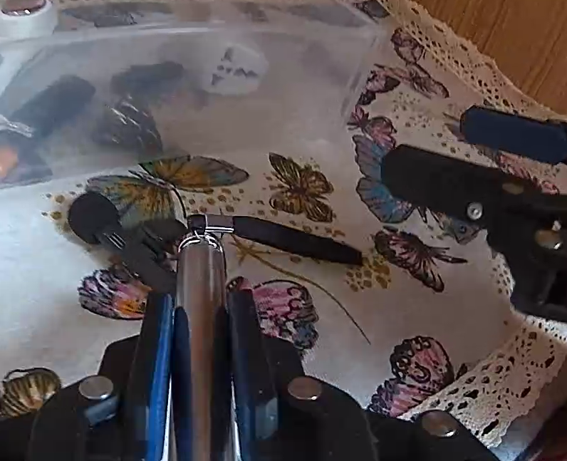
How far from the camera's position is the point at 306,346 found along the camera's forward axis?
16.2 centimetres

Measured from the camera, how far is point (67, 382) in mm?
125

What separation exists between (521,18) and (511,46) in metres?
0.028

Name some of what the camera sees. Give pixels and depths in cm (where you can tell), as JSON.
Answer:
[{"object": "shiny metal cylinder", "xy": [203, 447], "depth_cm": 8.8}, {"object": "black strap", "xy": [295, 236], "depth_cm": 19.6}, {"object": "clear plastic box", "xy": [274, 105]}]

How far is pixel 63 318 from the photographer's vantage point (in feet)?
0.458

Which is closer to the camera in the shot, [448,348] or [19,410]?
[19,410]

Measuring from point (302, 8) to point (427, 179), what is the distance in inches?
6.46

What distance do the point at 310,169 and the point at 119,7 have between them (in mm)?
210

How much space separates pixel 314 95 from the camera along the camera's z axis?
0.222m

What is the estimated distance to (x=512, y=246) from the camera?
102 millimetres

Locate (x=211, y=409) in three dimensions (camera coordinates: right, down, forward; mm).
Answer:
(-15, 42, 95)

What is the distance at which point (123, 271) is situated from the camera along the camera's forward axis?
0.161 meters

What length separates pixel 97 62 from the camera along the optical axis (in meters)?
0.141

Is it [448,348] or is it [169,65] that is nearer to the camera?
[169,65]

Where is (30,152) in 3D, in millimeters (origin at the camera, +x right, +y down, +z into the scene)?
(-103, -31, 156)

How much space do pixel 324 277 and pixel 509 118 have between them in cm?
11.4

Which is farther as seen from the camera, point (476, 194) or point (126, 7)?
point (126, 7)

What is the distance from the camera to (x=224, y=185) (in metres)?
0.203
